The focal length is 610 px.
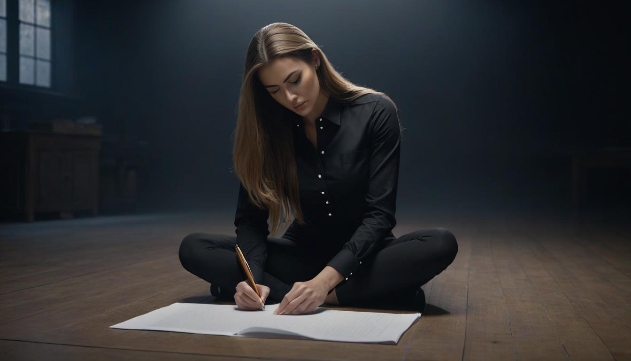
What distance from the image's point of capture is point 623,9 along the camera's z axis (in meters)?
6.95

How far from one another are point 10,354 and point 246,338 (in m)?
0.45

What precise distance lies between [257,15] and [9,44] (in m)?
2.98

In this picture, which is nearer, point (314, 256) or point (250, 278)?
point (250, 278)

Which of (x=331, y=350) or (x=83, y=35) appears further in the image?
(x=83, y=35)

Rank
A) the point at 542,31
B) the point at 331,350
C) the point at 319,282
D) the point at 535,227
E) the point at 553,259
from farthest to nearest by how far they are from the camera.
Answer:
the point at 542,31
the point at 535,227
the point at 553,259
the point at 319,282
the point at 331,350

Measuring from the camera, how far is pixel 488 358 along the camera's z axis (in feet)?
3.78

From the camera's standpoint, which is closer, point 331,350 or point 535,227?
point 331,350

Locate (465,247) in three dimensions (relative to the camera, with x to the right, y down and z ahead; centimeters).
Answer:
(79, 35, 323)

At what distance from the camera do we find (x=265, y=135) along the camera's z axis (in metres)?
1.68

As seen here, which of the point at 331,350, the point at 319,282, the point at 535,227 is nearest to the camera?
the point at 331,350

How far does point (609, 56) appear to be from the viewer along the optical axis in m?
7.06

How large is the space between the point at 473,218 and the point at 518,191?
2.62m

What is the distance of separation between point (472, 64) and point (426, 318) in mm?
6544

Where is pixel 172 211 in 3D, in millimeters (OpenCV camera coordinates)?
(-1391, 299, 5980)

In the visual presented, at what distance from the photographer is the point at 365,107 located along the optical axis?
1.69m

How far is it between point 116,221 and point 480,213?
3.21 metres

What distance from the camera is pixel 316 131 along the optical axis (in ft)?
5.52

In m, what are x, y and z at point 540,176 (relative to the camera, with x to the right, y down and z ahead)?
(2.74, -0.04, 7.48)

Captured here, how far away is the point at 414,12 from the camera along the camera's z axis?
25.0ft

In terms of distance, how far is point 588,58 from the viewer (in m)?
7.15

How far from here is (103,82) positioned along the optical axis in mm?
7793

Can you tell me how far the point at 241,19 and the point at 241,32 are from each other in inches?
6.1
